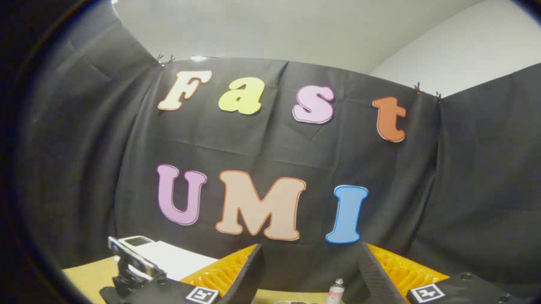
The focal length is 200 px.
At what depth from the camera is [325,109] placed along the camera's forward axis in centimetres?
90.3

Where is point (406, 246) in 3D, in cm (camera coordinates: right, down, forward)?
(67.1, 55.8, 68.6)

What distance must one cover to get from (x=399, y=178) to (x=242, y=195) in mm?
760

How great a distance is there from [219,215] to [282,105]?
0.658 meters

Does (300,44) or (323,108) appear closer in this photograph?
(323,108)

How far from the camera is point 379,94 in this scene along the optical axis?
0.903 meters

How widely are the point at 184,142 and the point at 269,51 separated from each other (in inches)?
87.84

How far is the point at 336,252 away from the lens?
0.727 metres

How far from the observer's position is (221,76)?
0.997 m

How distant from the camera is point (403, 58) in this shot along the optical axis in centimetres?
158.7

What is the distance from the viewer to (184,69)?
1.044m

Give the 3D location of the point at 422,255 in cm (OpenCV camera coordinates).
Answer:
(70.5, 57.0, 57.3)

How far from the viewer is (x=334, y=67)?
977 millimetres

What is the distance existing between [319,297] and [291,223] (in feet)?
1.508

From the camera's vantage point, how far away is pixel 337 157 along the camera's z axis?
0.832 m

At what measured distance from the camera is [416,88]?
893 millimetres

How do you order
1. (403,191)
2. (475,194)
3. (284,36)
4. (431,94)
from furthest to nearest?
1. (284,36)
2. (431,94)
3. (403,191)
4. (475,194)

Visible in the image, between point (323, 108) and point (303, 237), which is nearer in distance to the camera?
point (303, 237)

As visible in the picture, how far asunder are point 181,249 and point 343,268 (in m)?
0.795

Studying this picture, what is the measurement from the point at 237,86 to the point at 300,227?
84.4 centimetres

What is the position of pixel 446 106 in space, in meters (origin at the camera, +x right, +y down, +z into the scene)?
(1.021, -0.346, 0.754)

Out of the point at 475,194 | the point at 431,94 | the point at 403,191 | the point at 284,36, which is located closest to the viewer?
the point at 475,194

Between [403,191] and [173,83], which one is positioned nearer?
[403,191]
